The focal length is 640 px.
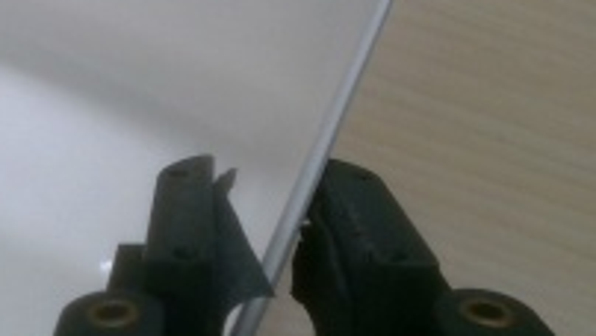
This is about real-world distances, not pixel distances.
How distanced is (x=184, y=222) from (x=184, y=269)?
1.0cm

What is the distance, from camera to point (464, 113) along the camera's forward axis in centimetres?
29.7

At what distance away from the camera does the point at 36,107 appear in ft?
0.837

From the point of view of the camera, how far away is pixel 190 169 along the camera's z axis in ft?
0.327

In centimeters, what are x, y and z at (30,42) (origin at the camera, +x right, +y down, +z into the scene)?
(-11.2, -5.3, 25.5)

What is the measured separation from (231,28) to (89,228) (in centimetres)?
9.2

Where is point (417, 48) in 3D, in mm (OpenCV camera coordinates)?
(54, -56, 310)

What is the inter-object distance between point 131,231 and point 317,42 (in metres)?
0.098

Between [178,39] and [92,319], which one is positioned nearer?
[92,319]

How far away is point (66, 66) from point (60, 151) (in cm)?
3.7

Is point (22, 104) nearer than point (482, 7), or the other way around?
point (22, 104)

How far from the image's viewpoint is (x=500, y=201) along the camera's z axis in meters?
0.279

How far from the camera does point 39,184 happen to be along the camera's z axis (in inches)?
9.51

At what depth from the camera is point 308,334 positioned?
0.237 meters

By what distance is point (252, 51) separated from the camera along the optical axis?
23.4 cm

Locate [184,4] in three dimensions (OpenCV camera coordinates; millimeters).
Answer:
(-42, -60, 231)

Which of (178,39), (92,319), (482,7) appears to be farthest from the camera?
(482,7)

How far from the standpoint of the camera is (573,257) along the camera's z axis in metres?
0.272

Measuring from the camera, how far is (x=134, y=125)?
0.843ft

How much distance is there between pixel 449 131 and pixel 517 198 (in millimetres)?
39

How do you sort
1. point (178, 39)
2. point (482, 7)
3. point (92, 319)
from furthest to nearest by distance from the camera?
point (482, 7) → point (178, 39) → point (92, 319)
